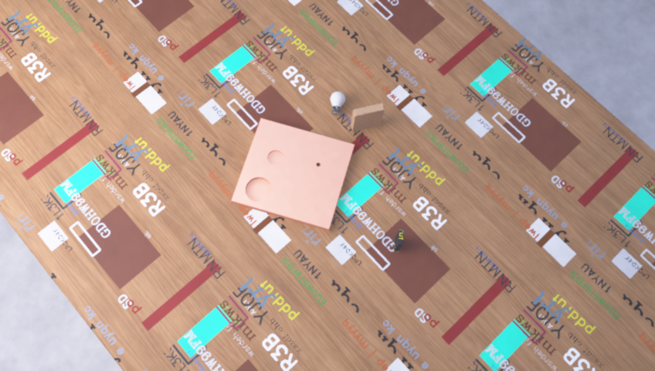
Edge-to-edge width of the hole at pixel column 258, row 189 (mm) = 39mm
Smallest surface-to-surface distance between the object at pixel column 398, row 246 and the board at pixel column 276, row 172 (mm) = 97mm
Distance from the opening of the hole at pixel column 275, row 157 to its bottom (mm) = 4mm
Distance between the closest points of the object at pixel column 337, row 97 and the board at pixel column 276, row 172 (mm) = 40mm
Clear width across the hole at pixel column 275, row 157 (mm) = 24mm
